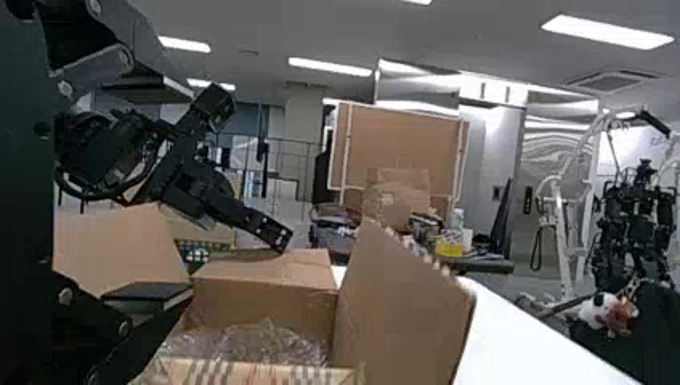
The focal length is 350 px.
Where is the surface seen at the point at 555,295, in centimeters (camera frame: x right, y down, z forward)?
(218.7, 109.4, 359.7)

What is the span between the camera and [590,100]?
470.4cm

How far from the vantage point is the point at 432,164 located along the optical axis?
366.2 cm

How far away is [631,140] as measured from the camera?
495.0cm

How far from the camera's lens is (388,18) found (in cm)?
365.4

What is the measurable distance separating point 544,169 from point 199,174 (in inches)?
193.34

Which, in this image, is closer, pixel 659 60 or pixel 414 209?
pixel 414 209

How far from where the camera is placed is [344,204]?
11.504 feet

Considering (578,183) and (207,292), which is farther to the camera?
(578,183)

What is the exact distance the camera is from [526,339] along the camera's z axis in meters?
0.513

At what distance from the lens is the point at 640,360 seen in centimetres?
94.6

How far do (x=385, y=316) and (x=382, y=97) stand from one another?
4.534 metres

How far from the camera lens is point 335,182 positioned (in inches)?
137.32

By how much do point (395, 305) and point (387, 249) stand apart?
0.164 ft

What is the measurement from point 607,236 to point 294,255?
286.4cm

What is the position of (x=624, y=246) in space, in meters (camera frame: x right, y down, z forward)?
(2.012, 0.399, 2.487)
